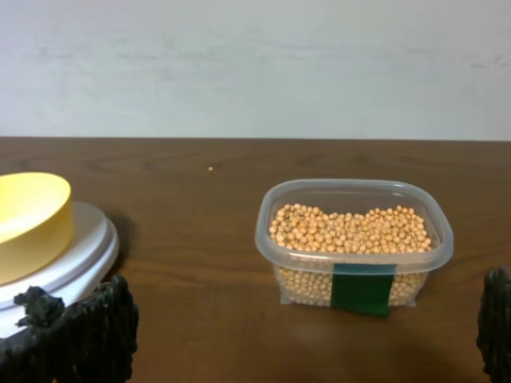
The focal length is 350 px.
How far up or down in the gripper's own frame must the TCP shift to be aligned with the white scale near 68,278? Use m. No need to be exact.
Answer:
Down: 0.11 m.
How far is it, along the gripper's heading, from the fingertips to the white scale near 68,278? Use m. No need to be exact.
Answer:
0.15 m.
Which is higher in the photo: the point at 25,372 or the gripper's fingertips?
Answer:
The gripper's fingertips.
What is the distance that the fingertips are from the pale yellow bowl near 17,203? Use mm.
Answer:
355 mm.
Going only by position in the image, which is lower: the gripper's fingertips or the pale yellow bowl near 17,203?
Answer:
The gripper's fingertips.
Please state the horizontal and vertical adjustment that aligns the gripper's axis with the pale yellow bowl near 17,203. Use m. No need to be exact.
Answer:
Left: 0.27 m, down: 0.08 m.
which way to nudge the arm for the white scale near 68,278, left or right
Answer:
Left.
